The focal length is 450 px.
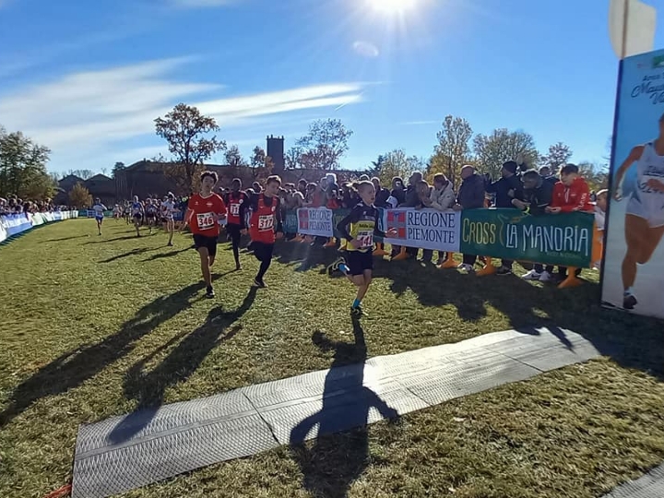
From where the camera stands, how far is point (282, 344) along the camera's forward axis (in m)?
5.20

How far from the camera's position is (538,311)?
6.87 meters

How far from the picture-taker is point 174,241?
16984 mm

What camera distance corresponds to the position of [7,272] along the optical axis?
1015 centimetres

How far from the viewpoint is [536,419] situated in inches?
142

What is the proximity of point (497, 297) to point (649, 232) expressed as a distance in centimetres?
220

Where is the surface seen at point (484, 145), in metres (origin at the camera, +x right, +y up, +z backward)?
(14.54, 10.10, -45.77)

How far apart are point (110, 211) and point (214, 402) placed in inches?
3202

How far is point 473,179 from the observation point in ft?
35.0

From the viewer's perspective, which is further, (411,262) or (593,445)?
(411,262)

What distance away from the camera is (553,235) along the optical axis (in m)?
8.80

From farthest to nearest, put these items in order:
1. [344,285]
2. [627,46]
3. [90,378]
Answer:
[344,285]
[627,46]
[90,378]

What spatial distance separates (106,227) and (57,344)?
1091 inches

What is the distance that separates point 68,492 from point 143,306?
4.53m

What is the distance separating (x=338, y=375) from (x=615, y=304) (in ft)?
15.1

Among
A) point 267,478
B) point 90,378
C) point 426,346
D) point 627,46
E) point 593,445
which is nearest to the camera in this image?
point 267,478

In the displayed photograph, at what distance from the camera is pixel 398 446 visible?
317cm

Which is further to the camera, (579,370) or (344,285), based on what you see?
(344,285)

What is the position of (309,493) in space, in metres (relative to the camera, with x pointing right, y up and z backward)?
(-0.15, -1.45, -2.65)

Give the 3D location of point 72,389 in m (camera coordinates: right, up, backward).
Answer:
(-2.39, -1.29, -3.88)

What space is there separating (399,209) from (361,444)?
9.48m

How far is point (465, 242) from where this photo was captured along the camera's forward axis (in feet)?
34.1
